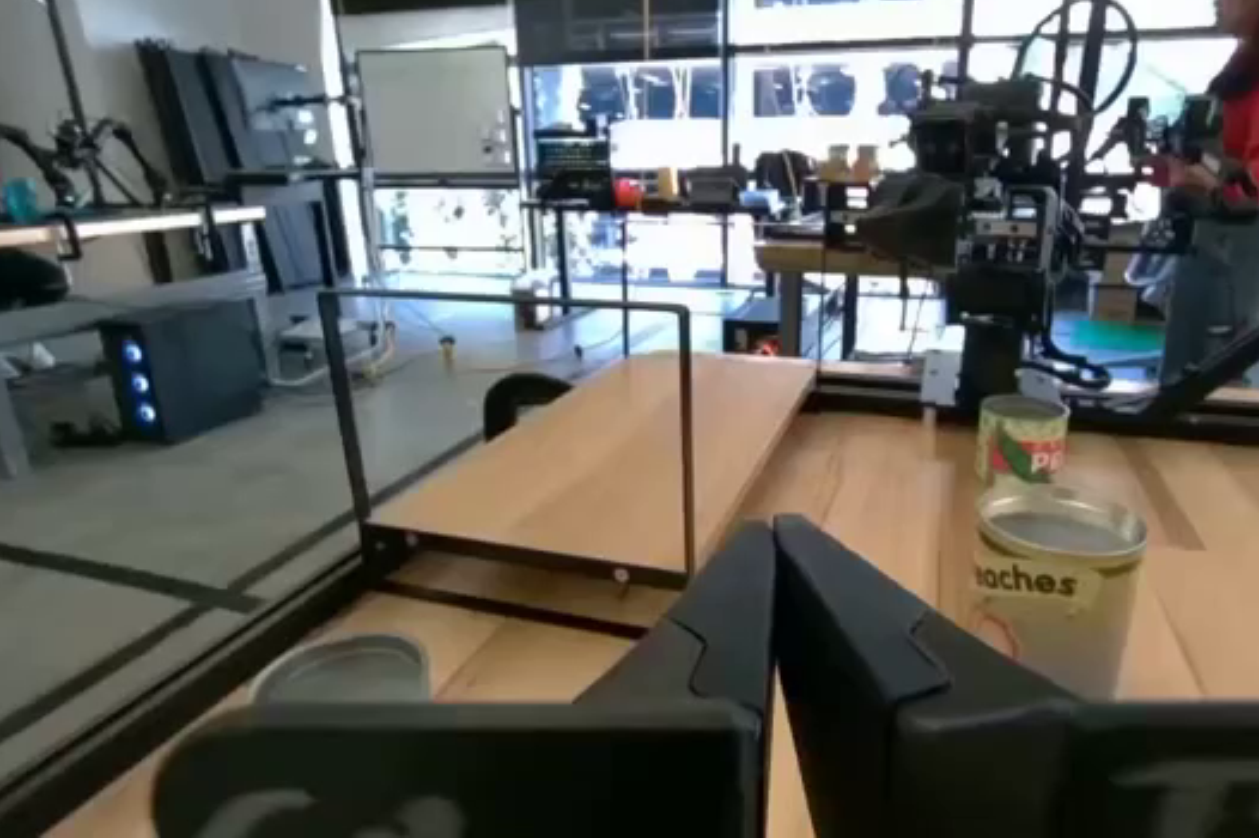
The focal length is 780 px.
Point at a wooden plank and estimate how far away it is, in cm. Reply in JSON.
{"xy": [568, 489], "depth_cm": 49.0}
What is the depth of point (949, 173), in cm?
57.4
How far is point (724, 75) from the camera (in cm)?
411.5
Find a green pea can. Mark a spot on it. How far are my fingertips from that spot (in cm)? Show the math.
Where the fingertips would meet: at (766, 551), depth ≈ 11.0 cm
Green pea can: at (1025, 422), depth ≈ 57.7 cm
Ahead = object depth − fingertip depth = 57.7 − 11.0 = 46.7 cm
Right of the fingertips ≈ 23.7 cm
Down from the fingertips ≈ -1.4 cm
Distance = √(ahead² + right² + down²) = √(46.7² + 23.7² + (-1.4)²) = 52.4 cm
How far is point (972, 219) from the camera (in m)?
0.552
